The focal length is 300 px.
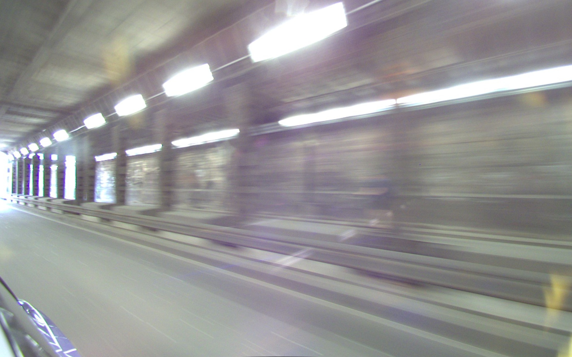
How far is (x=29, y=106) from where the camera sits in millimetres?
12218

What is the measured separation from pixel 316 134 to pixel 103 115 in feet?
27.9

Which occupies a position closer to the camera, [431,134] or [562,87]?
[562,87]

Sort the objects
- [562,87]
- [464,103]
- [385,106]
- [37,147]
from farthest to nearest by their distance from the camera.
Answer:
[37,147], [464,103], [562,87], [385,106]

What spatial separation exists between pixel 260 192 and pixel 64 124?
34.4 feet

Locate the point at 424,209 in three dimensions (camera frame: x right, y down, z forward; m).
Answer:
(4.63, 1.02, 9.62)

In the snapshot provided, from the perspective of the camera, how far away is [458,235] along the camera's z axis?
8718 mm

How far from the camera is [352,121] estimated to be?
1126cm

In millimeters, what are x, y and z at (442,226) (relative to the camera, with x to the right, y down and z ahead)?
(5025, 1487, 9268)

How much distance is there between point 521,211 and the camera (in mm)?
7993

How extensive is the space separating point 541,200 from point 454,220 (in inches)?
82.2

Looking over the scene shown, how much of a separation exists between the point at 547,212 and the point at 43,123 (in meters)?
20.8

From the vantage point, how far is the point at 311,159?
12.8 m

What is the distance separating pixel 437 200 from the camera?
9.33 m

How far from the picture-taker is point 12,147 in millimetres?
23982

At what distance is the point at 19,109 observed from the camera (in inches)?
492

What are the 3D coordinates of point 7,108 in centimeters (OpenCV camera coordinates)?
(-1144, -282, 1243)

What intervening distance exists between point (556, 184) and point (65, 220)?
17.0m

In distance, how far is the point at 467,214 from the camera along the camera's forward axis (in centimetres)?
881

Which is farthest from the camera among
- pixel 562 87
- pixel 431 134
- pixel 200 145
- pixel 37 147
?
pixel 37 147

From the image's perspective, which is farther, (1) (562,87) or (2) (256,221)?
(2) (256,221)

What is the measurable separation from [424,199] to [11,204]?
31047 millimetres

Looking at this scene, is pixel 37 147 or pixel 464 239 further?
pixel 37 147
